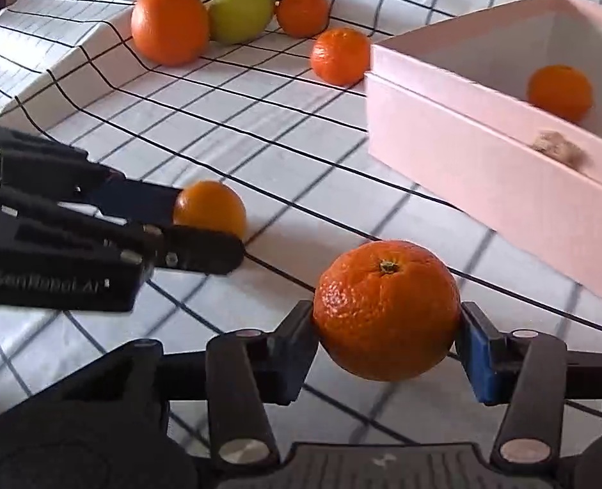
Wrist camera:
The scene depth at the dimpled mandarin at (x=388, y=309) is 4.4 inches.
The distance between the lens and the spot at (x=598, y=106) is 11.1 inches.
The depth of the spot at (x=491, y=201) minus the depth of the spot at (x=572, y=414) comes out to 2.7 inches.
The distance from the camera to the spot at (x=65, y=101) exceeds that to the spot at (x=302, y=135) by 3.3 inches.
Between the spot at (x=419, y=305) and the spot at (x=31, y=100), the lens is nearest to the spot at (x=419, y=305).
